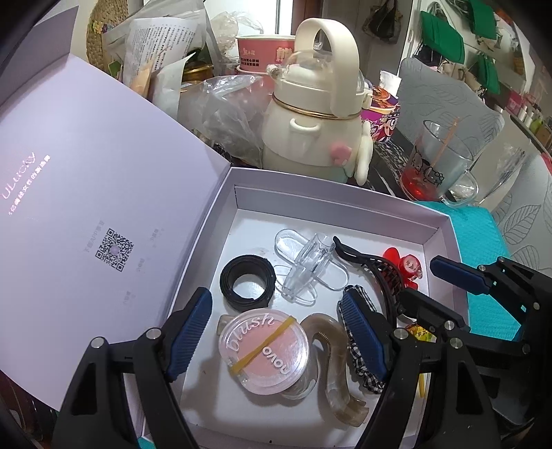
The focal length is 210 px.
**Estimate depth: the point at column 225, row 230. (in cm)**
Estimated at 18.6 cm.

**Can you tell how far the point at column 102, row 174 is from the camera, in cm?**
About 9.3 cm.

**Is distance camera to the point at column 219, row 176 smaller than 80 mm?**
No

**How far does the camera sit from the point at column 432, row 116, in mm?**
446 mm.

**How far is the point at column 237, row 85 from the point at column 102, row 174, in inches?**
approx 4.3 in

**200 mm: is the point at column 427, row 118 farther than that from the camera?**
Yes

